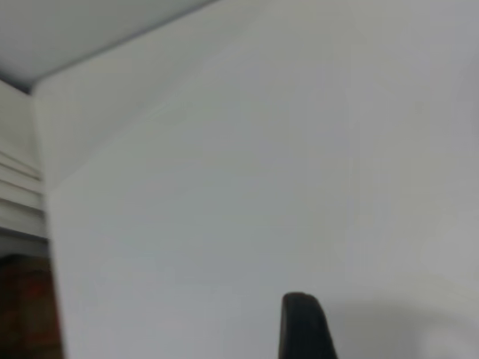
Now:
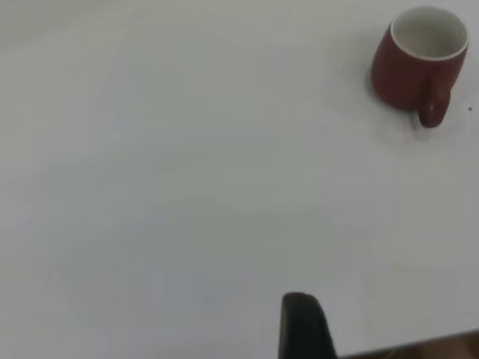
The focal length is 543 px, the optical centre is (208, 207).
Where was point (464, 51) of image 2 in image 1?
out of view
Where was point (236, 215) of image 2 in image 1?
[390, 306]
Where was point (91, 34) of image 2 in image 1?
[213, 111]
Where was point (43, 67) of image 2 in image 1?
[175, 156]
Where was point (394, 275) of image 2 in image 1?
out of view
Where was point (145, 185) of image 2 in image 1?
[292, 277]
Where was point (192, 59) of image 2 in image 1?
[319, 126]
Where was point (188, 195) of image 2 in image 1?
[337, 285]
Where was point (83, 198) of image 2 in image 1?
[237, 294]
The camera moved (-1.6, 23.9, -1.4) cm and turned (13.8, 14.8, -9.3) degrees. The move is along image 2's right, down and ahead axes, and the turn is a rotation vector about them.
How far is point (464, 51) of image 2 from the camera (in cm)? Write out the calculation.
Match in image 1: out of view, so can't triangulate
Depth by eye ≈ 50.2 cm
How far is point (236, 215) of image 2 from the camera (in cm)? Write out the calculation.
Match in image 1: (390, 306)
Lens distortion: small
Without the rotation = (390, 306) rotated by (-13.8, -14.8, 9.3) degrees = (222, 460)
Shift in y = 460 − 215 = 245 px
Pixels from centre = 460 − 207 = 253 px
Depth = (focal length × move down − pixels from centre × move ahead) / shift = (543 × 23.9 − 253 × (-1.4)) / 245 = (12977.7 − (-354.2)) / 245 = 13331.9 / 245 = 54.4 cm
